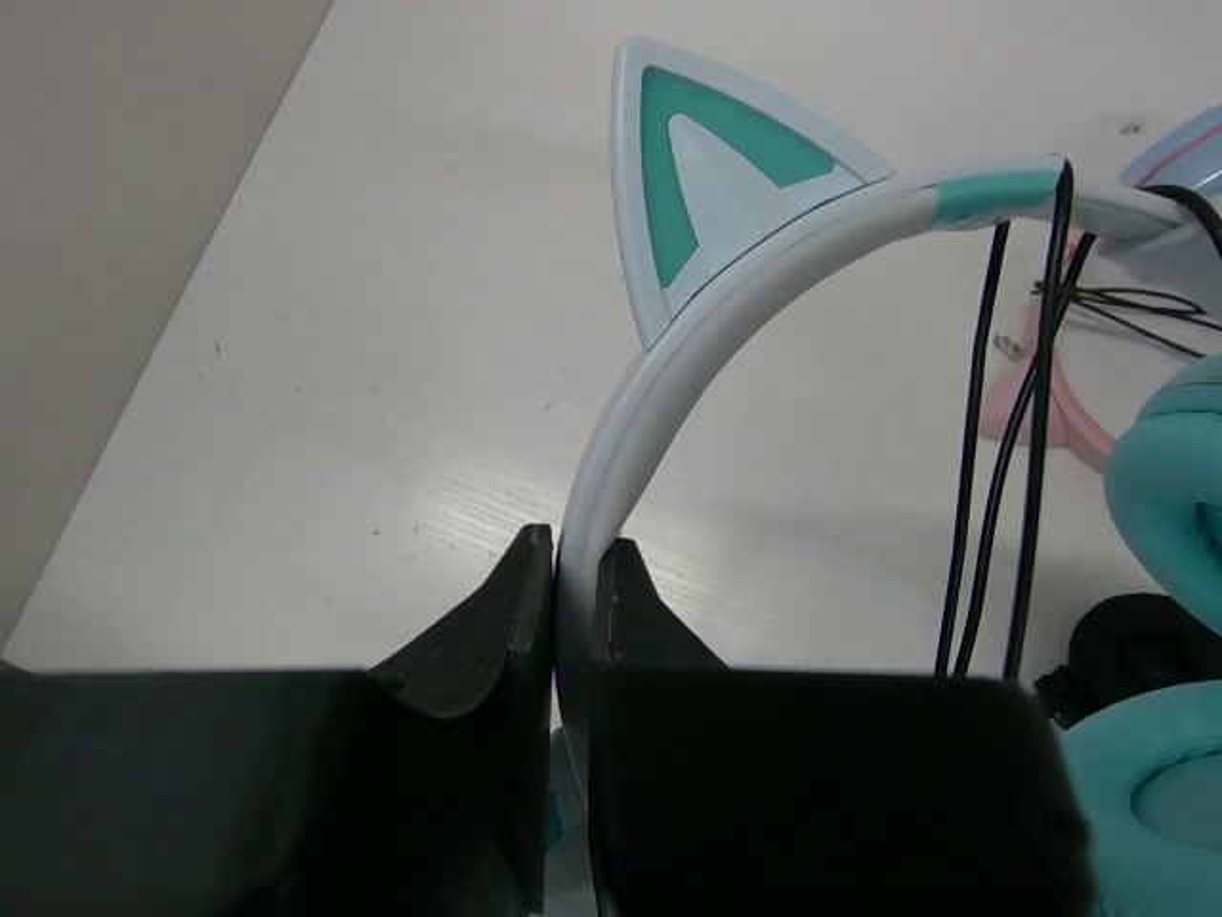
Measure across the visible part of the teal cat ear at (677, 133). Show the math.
True size ≈ 4.3 cm
Edge pixels: (619, 52), (757, 244)
Size in pixels = √((757 - 619)² + (244 - 52)²) = 236 px
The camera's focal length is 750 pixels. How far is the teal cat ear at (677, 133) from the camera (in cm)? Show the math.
Depth = focal length · true size / size in pixels = 750 · 4.3 / 236 = 13.7 cm
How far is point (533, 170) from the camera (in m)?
0.511
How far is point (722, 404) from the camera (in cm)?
44.9
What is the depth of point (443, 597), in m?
0.445
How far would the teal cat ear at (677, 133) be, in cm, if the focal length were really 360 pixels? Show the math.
Depth = focal length · true size / size in pixels = 360 · 4.3 / 236 = 6.6 cm
